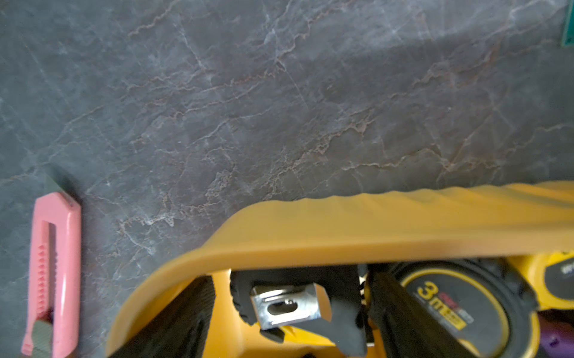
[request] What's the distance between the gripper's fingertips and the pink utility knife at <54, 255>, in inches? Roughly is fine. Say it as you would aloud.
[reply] six inches
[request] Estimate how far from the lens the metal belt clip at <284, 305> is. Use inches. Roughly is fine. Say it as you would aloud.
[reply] three inches
